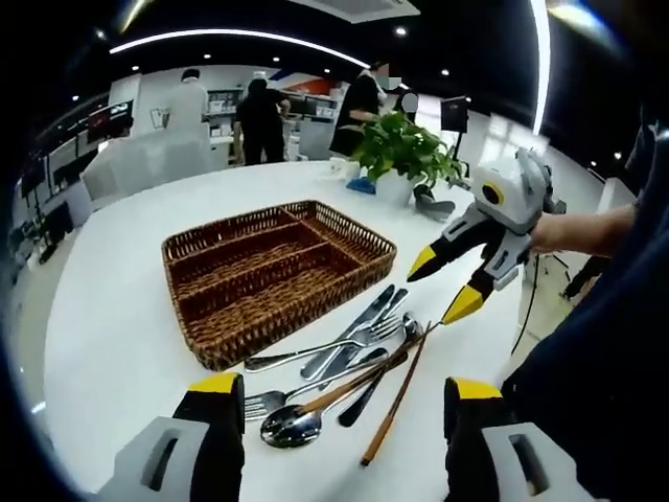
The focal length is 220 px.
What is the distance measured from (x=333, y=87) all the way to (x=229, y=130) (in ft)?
8.794

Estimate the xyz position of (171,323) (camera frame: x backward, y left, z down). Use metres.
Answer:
(-0.223, 0.236, 0.072)

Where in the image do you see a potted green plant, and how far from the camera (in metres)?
[402, 152], 0.577 metres

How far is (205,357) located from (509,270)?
31.6cm

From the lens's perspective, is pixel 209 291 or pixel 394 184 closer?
pixel 209 291

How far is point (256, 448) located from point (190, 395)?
133 millimetres

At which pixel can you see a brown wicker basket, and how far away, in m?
(280, 319), 0.233 m

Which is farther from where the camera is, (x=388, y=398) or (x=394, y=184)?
(x=394, y=184)

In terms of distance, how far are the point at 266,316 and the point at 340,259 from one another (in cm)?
17.2

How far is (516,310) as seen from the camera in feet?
1.278

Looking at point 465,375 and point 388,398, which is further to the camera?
point 465,375

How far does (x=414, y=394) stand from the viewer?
0.727 ft

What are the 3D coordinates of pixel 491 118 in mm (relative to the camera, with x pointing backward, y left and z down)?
(-3247, -3253, -3400)

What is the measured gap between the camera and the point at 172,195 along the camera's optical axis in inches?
21.97

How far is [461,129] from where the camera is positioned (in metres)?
1.434

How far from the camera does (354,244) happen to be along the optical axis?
17.73 inches

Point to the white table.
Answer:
(115,314)

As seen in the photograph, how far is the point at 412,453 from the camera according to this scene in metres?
0.162

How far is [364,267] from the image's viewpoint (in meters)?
0.317

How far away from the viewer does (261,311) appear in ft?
0.896
